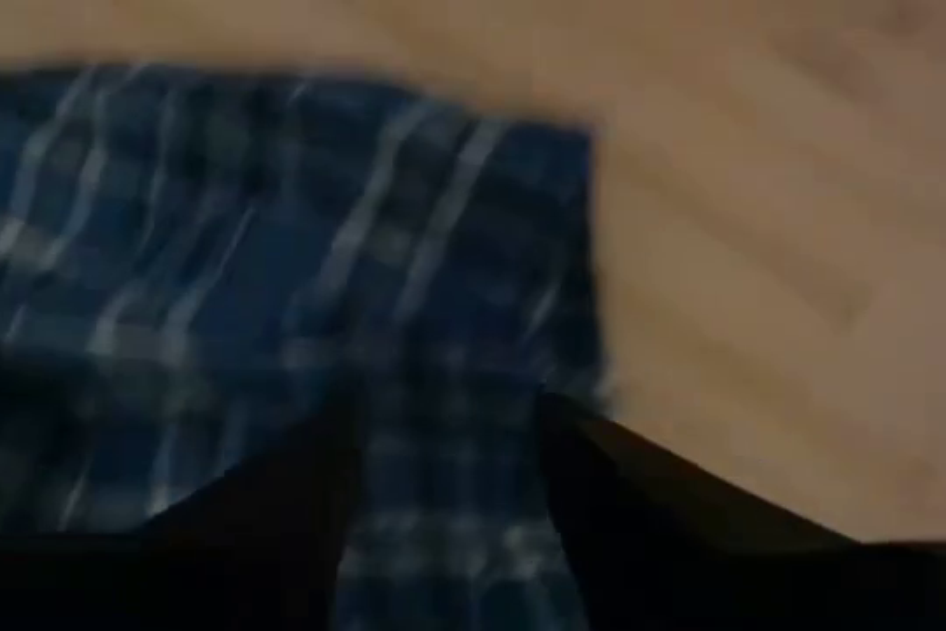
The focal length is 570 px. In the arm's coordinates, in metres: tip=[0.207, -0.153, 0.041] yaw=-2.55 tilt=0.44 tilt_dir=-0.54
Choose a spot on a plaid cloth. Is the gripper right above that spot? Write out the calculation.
Plaid cloth: at (153, 244)
Spot straight below the gripper: (469, 388)
Gap right in the image: about -0.103 m
Gap up in the image: about 0.045 m
Image right, in the arm's axes = (cos(yaw), sin(yaw)) = (cos(-2.55), sin(-2.55)) = (-0.830, -0.558)
Image up, in the arm's axes = (-sin(yaw), cos(yaw)) = (0.558, -0.830)
Move = gap right * image right + gap up * image up = -0.103 * (-0.830, -0.558) + 0.045 * (0.558, -0.830) = (0.111, 0.020) m
Target = tip + move = (0.207, -0.153) + (0.111, 0.020) = (0.318, -0.133) m
Length of the move = sqrt(0.111^2 + 0.020^2) = 0.113 m
Lined up (within 0.02 m)? 0.113 >= 0.02, so no
